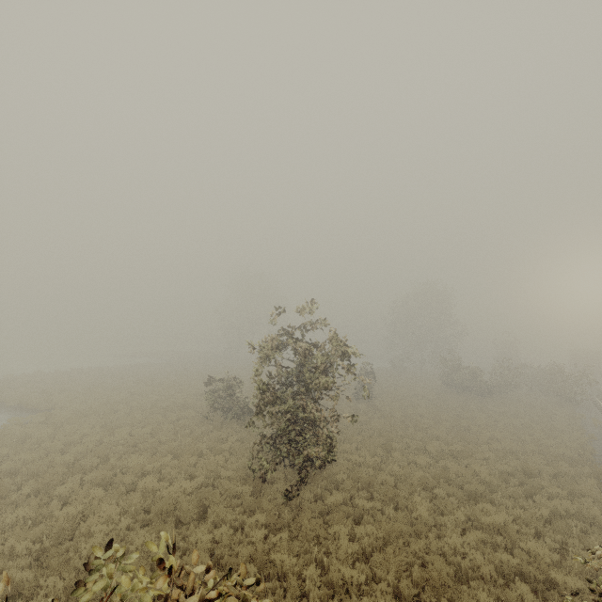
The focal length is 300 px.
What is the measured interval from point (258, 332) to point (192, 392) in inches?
1188

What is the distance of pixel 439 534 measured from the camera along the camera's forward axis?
926 cm

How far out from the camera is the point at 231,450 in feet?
46.4

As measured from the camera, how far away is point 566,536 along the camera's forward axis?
920 centimetres

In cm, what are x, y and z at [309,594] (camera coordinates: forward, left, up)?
(691, -21, -672)

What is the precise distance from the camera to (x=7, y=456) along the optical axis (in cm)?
1297

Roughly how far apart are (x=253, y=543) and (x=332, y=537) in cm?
225

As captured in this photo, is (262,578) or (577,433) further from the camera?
(577,433)

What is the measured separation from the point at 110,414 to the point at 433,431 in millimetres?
19692

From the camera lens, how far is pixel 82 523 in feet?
27.0

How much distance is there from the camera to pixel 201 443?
47.4 ft

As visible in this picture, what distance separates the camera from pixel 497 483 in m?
12.1

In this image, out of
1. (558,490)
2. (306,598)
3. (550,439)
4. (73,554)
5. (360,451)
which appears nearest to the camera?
(306,598)

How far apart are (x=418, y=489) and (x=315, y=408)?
5.18 metres

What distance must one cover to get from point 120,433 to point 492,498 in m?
16.6

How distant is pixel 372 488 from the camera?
11492mm

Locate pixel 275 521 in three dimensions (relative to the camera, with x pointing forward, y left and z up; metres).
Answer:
(8.79, 0.76, -6.44)

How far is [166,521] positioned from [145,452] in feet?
16.5

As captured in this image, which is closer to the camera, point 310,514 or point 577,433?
point 310,514

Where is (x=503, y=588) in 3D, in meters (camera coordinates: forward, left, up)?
(7.51, -5.06, -7.17)

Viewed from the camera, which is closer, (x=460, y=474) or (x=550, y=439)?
(x=460, y=474)

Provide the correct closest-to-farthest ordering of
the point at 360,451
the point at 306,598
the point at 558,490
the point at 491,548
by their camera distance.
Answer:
1. the point at 306,598
2. the point at 491,548
3. the point at 558,490
4. the point at 360,451
